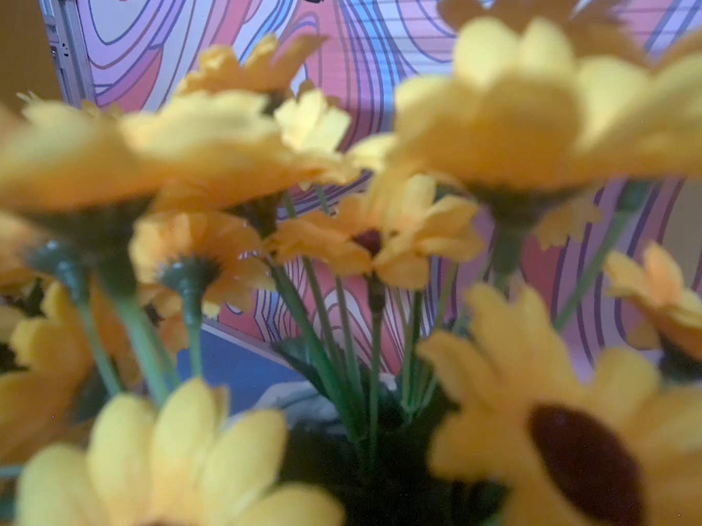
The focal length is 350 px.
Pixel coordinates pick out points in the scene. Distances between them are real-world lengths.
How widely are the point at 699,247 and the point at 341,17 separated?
36.1 cm

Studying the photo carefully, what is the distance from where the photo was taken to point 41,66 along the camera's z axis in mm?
453

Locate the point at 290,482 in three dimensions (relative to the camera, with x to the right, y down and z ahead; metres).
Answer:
(-0.013, 0.043, 0.074)

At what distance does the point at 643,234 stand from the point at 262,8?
0.422m

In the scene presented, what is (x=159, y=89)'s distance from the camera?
19.04 inches

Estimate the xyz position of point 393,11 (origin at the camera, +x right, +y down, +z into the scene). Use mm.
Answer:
(39, -218, 316)

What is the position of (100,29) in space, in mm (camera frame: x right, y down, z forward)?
(-355, -309, 487)

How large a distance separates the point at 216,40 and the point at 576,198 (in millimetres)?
467

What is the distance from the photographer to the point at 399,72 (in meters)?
0.329

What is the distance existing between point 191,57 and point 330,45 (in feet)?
0.682

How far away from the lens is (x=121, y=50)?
19.17 inches

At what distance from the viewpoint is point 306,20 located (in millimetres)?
358

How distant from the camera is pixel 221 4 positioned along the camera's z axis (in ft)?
1.305

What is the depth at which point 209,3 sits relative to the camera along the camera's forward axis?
40.4cm

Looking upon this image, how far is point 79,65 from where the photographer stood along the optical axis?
494 mm

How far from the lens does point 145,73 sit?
48.6 centimetres
